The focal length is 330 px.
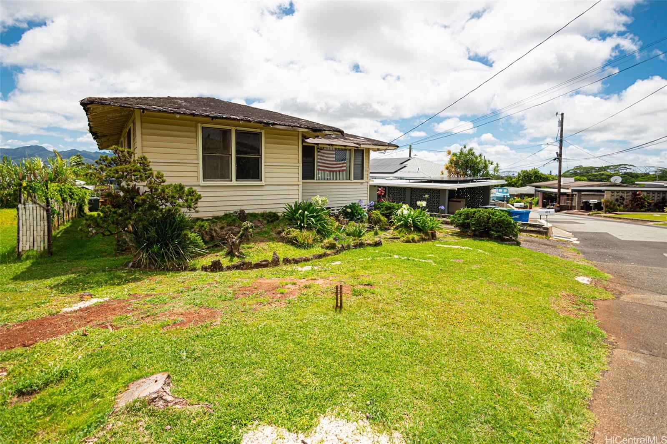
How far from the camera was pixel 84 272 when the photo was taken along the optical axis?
6535 mm

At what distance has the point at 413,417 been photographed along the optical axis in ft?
9.24

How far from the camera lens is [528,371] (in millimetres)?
3607

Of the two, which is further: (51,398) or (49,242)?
(49,242)

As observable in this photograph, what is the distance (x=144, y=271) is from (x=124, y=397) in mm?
4449

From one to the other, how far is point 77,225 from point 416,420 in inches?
520

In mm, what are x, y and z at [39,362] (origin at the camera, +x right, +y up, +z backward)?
(-2966, -1419, -3295)

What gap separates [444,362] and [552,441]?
116 centimetres

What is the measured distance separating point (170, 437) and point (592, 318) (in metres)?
6.24

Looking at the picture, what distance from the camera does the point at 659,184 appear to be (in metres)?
37.1

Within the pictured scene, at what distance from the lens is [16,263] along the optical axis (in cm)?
730

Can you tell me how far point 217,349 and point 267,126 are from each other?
784 centimetres

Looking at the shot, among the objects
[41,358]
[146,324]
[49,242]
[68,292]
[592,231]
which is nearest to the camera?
[41,358]

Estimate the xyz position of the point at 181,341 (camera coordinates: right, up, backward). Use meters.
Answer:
(-1.77, -1.40, -3.81)

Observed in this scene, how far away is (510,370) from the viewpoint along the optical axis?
3.61m

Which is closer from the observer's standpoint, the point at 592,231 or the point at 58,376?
the point at 58,376

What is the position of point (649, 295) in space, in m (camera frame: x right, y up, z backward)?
(6.66, -1.56, -6.89)

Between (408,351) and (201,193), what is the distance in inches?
302

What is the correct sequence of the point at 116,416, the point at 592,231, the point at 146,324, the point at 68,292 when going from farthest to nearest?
the point at 592,231, the point at 68,292, the point at 146,324, the point at 116,416

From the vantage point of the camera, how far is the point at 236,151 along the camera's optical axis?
1005cm

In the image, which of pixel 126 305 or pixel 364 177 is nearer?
pixel 126 305

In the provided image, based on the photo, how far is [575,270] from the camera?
895 cm

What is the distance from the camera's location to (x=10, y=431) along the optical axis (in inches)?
96.3
